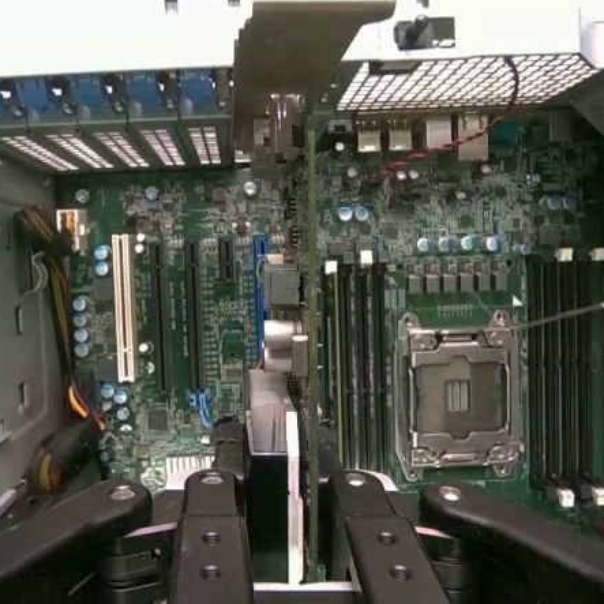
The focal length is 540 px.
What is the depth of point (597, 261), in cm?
31.7
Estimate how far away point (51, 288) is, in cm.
30.5
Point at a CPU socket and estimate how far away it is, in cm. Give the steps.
Pixel: (456, 375)
Edge pixels: (455, 329), (459, 466)
Size in pixels = sqrt((459 - 455)**2 + (466 - 329)**2) = 137 px
Actual size ~ 8.4 cm
Depth = focal length * actual size / size in pixels = 540 * 8.4 / 137 = 33.1 cm
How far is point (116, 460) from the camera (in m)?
0.324
